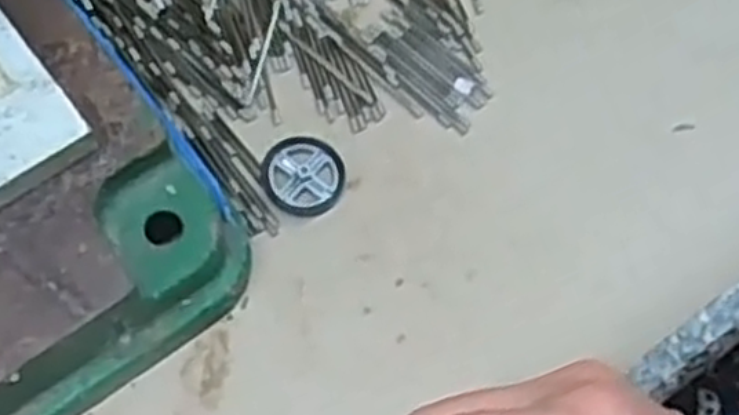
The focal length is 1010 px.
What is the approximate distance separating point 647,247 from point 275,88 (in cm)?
13.8

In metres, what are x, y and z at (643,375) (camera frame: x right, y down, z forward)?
(0.087, 0.054, 0.325)

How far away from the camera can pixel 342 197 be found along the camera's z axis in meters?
0.343

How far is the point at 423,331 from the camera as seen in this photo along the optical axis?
0.324 m

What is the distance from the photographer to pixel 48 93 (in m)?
0.293

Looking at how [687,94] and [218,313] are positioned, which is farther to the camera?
[687,94]

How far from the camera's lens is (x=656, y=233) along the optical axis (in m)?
0.345

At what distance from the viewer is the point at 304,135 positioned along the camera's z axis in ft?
1.145

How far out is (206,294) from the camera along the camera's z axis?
31.1 cm

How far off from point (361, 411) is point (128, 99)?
120 mm

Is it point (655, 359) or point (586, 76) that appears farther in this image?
point (586, 76)

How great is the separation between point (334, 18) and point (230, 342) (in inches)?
4.95

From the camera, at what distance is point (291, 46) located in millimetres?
364

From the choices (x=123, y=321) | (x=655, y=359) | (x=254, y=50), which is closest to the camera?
(x=123, y=321)

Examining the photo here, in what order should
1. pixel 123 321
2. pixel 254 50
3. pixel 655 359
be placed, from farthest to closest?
1. pixel 254 50
2. pixel 655 359
3. pixel 123 321

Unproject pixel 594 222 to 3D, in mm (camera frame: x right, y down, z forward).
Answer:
(75, 5, 345)

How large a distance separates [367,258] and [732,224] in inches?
4.87

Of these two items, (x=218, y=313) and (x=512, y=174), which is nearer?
(x=218, y=313)

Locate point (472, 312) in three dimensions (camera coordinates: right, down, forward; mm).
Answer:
(33, 34, 327)

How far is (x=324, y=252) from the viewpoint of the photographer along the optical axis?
0.334 m

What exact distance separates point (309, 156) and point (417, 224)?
4.3 centimetres

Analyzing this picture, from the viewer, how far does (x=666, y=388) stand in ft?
1.068

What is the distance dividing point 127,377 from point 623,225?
0.171 metres
